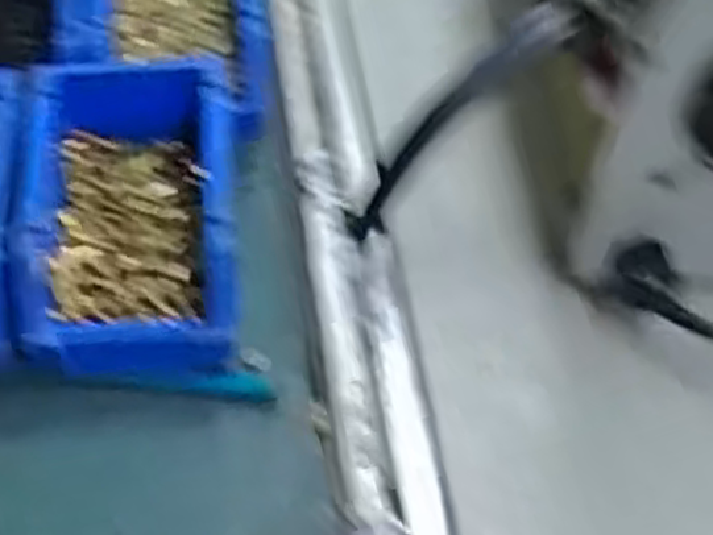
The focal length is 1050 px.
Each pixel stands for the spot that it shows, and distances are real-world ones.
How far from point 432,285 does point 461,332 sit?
0.030 meters

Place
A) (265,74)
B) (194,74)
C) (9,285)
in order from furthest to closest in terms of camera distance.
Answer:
1. (265,74)
2. (194,74)
3. (9,285)

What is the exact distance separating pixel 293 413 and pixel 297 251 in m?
0.112

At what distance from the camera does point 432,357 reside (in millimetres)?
559

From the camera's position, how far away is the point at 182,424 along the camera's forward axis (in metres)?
0.493

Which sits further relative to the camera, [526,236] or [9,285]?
[526,236]

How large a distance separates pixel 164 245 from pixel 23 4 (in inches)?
8.72

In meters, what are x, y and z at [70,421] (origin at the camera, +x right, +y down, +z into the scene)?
(-0.135, 0.073, 0.486)

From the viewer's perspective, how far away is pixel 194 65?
0.548 meters

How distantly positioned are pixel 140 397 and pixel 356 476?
107mm

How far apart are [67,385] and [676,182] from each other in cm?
29.8

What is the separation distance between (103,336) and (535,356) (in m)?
0.220

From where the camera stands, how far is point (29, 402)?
489 millimetres

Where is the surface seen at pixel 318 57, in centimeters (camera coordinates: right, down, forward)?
(-2.7, -14.1, 71.1)

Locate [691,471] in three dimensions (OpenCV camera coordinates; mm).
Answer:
(147, 92, 529)

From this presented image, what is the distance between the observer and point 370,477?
50.5 centimetres

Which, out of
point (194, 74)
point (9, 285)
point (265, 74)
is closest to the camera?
point (9, 285)

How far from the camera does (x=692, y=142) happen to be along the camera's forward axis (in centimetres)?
49.6

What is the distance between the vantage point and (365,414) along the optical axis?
0.527m

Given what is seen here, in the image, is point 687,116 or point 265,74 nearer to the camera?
point 687,116

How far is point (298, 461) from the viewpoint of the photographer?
48.4cm

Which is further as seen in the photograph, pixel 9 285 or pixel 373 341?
pixel 373 341

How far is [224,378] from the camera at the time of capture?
19.84 inches
